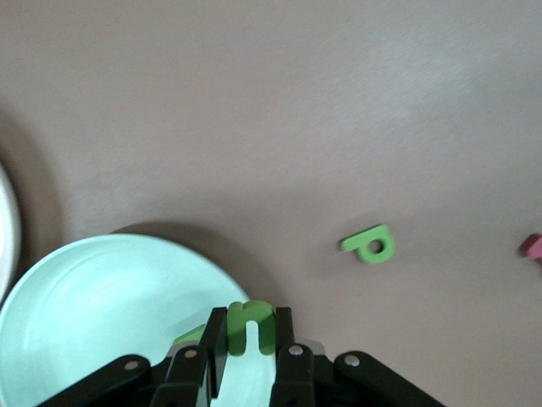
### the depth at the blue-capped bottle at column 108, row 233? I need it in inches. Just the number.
Not in the image

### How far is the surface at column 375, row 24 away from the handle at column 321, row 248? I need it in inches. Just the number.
Not in view

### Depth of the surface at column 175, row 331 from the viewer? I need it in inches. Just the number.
9.5

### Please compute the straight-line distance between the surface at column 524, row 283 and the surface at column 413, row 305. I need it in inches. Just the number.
3.1

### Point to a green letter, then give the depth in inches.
column 237, row 329, 5.9 inches

